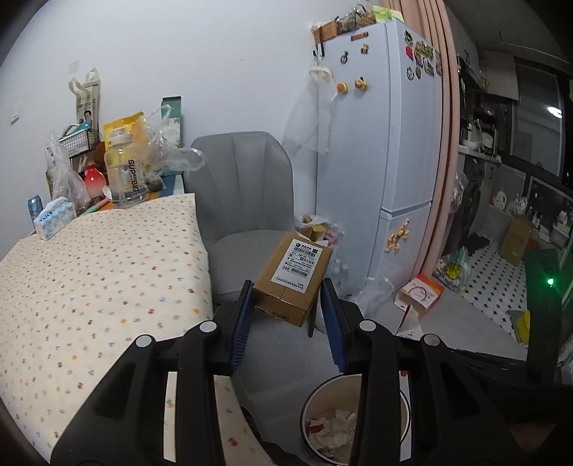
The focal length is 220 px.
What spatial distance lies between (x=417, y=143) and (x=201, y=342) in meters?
1.02

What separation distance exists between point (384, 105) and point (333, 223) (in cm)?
69.7

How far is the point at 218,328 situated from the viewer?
7.5 centimetres

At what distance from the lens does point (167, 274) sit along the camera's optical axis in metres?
0.26

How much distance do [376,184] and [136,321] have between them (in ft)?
3.10

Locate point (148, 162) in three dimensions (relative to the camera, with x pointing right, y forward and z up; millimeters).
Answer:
(-400, 527, 195)

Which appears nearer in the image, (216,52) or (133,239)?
(133,239)

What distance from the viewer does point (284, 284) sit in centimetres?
11.5

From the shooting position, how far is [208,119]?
0.91m

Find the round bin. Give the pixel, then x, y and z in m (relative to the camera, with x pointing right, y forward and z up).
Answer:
(310,398), at (0.052, 0.370, -0.361)

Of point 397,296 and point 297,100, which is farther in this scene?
point 397,296

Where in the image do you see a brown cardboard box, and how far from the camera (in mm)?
(294,276), 118 mm

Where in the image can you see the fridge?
[387,151]

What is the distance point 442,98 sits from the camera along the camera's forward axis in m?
0.78

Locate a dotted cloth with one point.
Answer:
[90,287]

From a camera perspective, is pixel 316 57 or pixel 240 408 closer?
pixel 240 408

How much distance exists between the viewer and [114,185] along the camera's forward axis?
46.4 centimetres

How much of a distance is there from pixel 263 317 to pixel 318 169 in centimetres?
86.8

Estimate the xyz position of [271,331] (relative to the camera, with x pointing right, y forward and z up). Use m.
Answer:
(-0.071, 1.014, -0.503)

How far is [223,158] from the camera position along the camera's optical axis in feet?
3.05

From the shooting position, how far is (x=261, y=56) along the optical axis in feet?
2.83
